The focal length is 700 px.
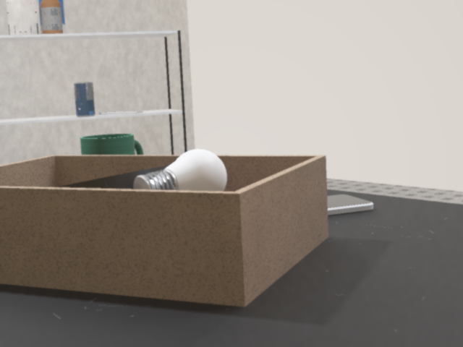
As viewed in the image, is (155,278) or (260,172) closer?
(155,278)

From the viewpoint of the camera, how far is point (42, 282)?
1.706 feet

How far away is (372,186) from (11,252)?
5579 millimetres

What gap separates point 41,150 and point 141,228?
3.91 m

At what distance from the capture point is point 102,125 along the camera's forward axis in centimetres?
476.4

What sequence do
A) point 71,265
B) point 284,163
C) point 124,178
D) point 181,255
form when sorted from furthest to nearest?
point 284,163
point 124,178
point 71,265
point 181,255

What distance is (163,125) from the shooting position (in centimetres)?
546.3

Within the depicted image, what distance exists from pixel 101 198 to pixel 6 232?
3.64 inches

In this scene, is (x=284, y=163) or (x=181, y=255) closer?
(x=181, y=255)

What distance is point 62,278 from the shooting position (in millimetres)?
512

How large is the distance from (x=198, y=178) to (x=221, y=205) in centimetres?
10.0

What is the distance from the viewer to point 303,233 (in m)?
0.57

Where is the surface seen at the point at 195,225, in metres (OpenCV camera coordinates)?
(-0.024, 0.035, 0.461)

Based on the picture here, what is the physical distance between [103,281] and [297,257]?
155 mm

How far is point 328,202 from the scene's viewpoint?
75.7 centimetres

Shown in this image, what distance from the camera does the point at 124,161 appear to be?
0.70 metres

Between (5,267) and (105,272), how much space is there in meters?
0.09

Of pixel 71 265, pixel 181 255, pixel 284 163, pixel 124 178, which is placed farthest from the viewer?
pixel 284 163

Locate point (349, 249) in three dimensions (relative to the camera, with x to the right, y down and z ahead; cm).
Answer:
(9.9, 6.4, 58.7)

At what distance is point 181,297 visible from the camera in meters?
0.47

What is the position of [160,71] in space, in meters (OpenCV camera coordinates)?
(-0.552, -0.787, 5.411)

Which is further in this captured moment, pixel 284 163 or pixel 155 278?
pixel 284 163

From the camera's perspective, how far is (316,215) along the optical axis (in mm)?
601
